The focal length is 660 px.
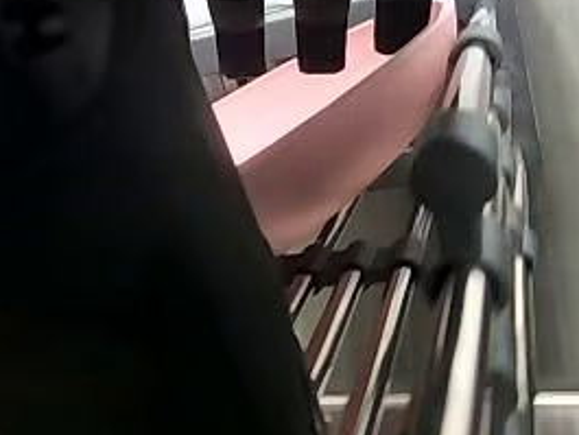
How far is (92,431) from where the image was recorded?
0.066m

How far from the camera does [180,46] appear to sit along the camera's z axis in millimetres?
59

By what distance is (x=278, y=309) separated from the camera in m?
0.072

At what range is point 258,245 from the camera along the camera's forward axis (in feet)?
0.226

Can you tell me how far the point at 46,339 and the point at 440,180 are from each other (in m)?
0.078

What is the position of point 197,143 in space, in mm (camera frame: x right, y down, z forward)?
(-8, -7, 60)

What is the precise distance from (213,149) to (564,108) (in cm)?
21.5

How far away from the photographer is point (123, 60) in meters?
0.053

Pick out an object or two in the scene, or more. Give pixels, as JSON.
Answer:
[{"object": "plate", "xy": [317, 121]}]

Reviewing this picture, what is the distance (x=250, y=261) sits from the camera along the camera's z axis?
67 mm

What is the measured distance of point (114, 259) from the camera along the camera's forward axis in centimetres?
5.8

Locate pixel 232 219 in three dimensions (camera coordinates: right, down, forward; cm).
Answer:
(-0.6, 0.0, 6.5)

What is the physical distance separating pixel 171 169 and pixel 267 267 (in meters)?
0.017

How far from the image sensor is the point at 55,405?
64 mm
